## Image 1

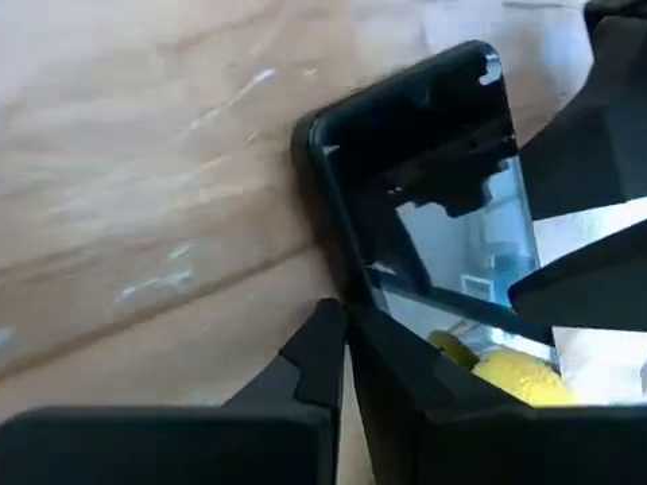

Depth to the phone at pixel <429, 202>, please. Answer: About 11.1 centimetres.
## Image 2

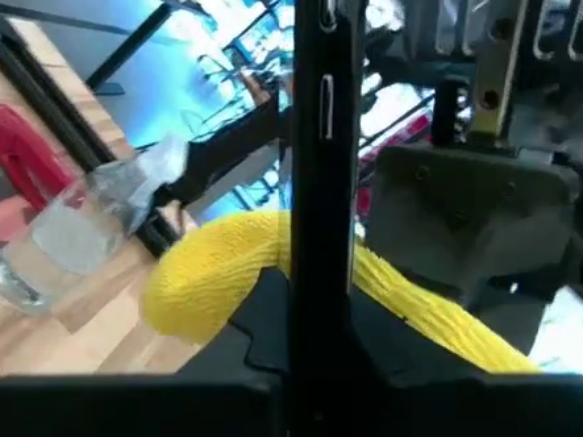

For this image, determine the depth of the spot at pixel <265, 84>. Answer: About 245.4 centimetres.
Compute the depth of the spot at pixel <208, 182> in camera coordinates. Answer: About 60.2 centimetres.
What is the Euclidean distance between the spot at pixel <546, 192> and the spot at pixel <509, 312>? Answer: About 5.1 centimetres.
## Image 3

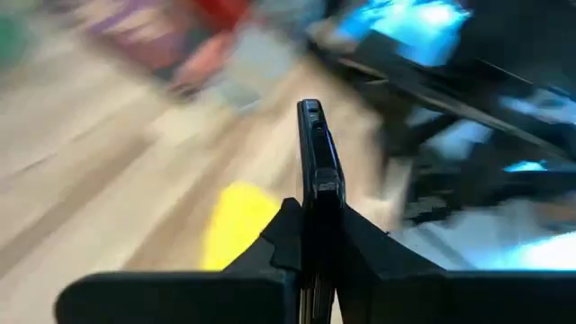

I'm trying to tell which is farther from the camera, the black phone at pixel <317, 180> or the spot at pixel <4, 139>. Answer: The spot at pixel <4, 139>.
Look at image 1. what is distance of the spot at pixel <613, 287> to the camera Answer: About 11.2 centimetres.
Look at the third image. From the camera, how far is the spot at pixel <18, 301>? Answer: About 24.2 centimetres.
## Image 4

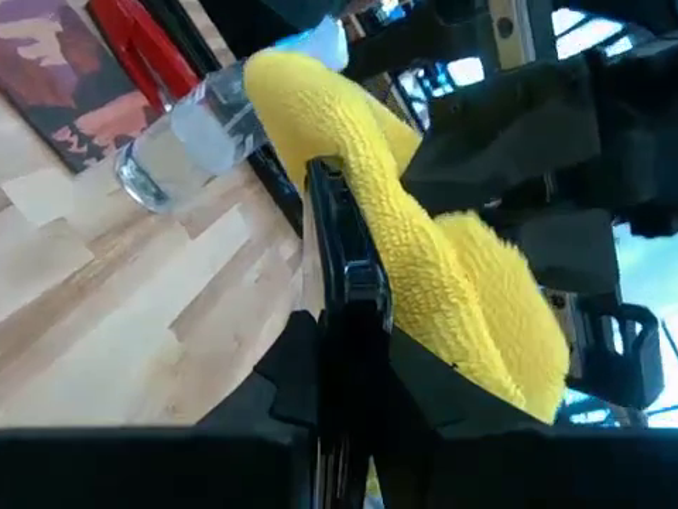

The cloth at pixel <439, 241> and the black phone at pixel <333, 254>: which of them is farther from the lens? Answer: The cloth.
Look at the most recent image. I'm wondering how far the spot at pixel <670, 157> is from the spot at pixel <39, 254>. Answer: About 39.8 centimetres.
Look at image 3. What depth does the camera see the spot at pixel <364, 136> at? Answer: About 58.9 centimetres.
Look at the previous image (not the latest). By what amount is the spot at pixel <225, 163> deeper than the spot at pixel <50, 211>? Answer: About 12.1 centimetres.
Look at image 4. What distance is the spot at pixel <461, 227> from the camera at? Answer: About 13.5 centimetres.
